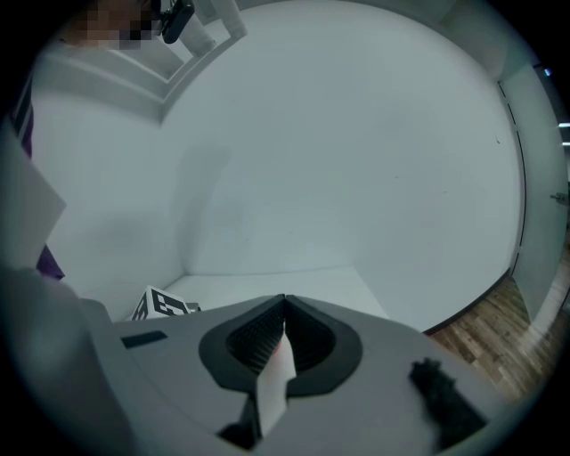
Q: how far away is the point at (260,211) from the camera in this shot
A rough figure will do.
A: 48 cm
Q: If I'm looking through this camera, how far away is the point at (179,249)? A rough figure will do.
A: 57 cm
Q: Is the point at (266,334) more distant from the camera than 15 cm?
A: no
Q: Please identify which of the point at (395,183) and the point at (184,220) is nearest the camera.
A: the point at (395,183)
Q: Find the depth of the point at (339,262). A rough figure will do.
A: 49 cm
